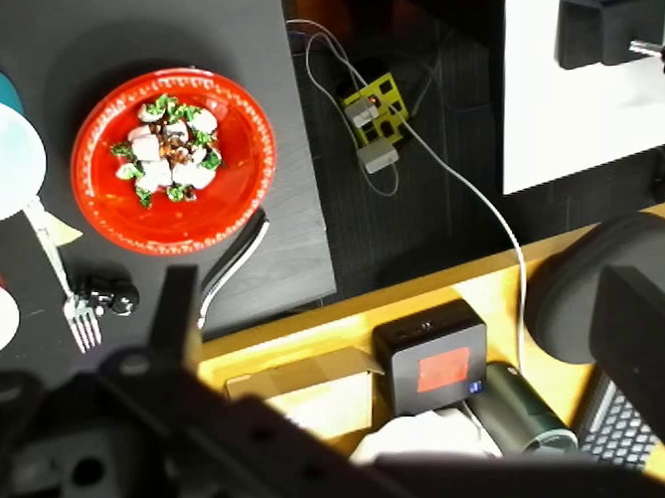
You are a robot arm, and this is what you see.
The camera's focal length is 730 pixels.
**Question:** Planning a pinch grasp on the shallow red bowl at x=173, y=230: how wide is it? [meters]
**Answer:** 0.180

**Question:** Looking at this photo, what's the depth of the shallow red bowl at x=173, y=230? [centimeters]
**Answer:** 68.9

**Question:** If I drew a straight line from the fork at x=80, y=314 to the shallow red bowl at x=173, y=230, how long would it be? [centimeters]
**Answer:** 15.0

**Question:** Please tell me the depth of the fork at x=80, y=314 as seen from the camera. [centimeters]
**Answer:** 75.1

